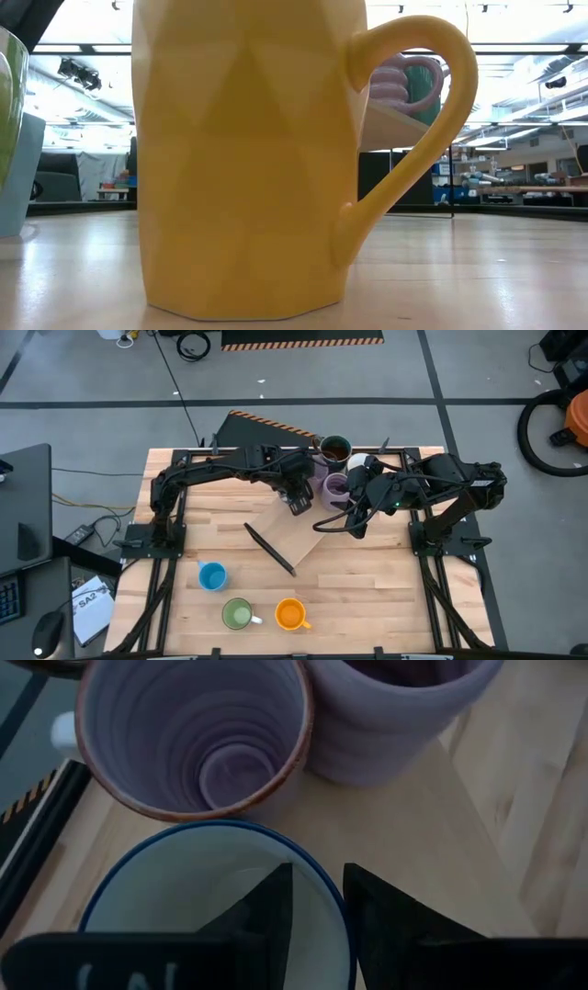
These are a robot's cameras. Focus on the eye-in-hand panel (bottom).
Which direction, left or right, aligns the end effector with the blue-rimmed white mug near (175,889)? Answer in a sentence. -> To reach the blue-rimmed white mug near (175,889), the hand has to go left.
